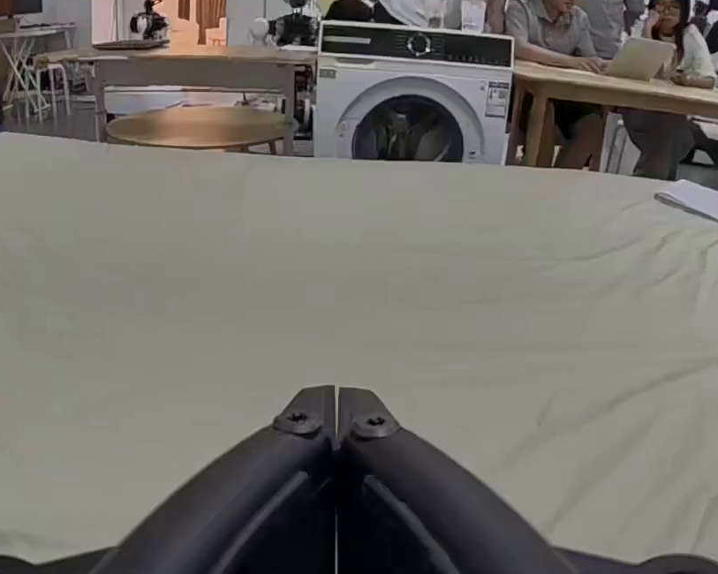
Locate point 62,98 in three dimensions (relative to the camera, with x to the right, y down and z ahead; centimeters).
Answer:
(-288.5, -169.6, 403.6)

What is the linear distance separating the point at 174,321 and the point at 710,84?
2428 mm

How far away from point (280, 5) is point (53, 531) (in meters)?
6.325

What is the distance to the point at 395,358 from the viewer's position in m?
0.438

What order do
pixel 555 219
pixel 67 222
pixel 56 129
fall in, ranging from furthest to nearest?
pixel 56 129, pixel 555 219, pixel 67 222

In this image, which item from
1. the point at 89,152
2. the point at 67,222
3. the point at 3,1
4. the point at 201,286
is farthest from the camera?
the point at 3,1

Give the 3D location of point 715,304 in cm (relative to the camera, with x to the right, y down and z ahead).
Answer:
(44.0, 4.5, 53.0)

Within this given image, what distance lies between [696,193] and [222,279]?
0.950 metres

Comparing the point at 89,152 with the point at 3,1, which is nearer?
the point at 89,152

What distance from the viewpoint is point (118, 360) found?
15.39 inches

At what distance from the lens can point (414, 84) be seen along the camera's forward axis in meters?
1.351

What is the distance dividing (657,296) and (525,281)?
6.68 inches

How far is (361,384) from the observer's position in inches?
15.96

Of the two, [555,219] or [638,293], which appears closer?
[638,293]

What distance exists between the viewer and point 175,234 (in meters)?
0.614

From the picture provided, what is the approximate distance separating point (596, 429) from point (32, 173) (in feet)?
3.036

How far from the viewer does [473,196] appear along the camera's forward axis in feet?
2.756

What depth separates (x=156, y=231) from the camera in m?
0.614

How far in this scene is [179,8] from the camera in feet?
18.682

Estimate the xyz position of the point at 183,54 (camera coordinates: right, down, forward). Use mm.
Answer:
(-559, -716, 1393)

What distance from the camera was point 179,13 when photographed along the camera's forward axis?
5727 millimetres

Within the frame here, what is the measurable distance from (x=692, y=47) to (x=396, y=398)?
2351mm

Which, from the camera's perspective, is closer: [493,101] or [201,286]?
[201,286]
